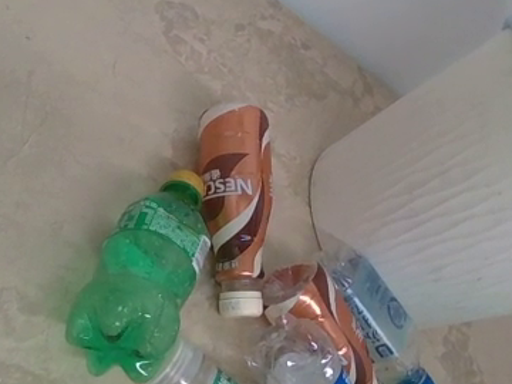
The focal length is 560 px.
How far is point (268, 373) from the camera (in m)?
0.371
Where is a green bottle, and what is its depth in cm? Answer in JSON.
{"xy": [124, 316], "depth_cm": 29.9}
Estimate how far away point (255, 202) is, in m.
0.420
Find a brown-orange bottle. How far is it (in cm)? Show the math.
Location: (235, 150)
Opposite edges: (235, 104), (235, 316)
Size in pixels = 316 - 104 = 212 px
Physical size ≈ 16.2 cm
Distance = focal length × physical size / size in pixels = 560 × 16.2 / 212 = 42.8 cm
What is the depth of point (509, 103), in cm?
41.1
